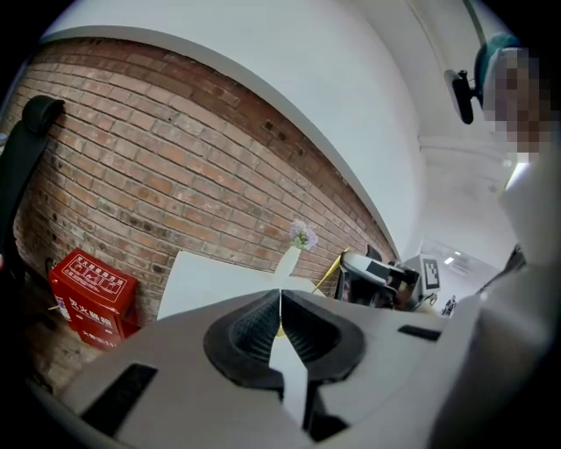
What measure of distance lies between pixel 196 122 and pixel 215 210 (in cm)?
35.3

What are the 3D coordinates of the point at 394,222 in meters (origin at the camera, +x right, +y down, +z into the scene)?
(1.214, -0.025, 1.154)

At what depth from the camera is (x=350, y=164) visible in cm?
58.2

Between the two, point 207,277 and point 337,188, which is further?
point 337,188

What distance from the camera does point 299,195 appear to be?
2.203 feet

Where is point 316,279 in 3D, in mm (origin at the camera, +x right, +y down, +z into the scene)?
(286, 433, 985)

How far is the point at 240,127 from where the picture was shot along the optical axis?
0.450 meters

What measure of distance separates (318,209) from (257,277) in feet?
1.674

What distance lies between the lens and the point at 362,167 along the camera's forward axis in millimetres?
636

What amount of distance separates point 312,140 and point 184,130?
53.7 cm

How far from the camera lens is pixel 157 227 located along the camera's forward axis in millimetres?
412

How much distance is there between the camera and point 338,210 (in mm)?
852

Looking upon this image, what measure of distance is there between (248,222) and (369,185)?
0.743m

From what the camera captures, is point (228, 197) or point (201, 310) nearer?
point (201, 310)

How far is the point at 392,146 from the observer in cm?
76.0

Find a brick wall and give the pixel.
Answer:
(131, 184)

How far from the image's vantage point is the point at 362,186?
68.4 cm

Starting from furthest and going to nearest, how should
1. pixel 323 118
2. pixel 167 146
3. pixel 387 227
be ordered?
pixel 387 227, pixel 323 118, pixel 167 146
